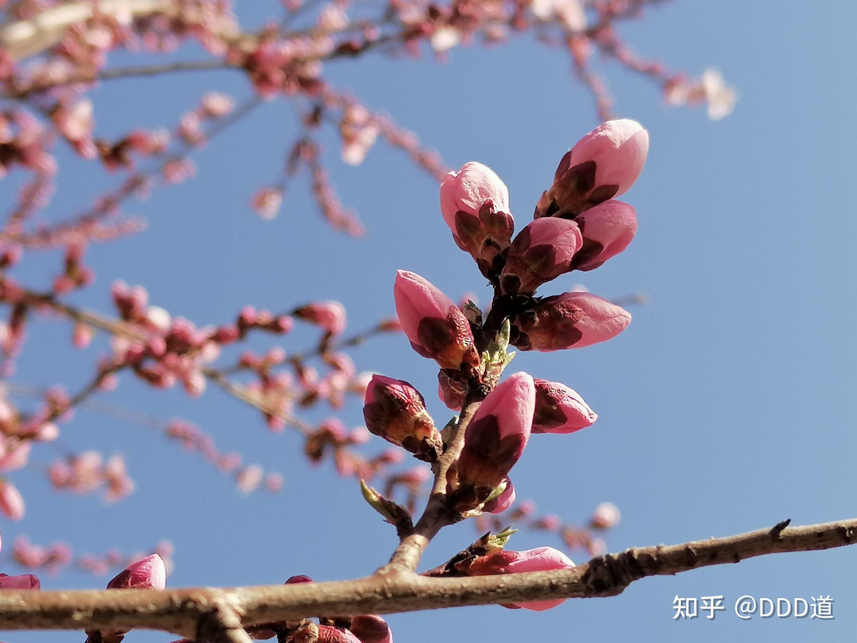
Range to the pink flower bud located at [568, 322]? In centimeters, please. ~12.2 cm.
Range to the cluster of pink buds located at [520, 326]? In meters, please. ~0.124 m.
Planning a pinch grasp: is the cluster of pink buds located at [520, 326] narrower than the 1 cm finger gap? No.
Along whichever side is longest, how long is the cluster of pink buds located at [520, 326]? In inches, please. ~2.3 in.
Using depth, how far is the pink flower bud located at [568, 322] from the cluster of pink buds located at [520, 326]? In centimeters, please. ~0.6 cm.
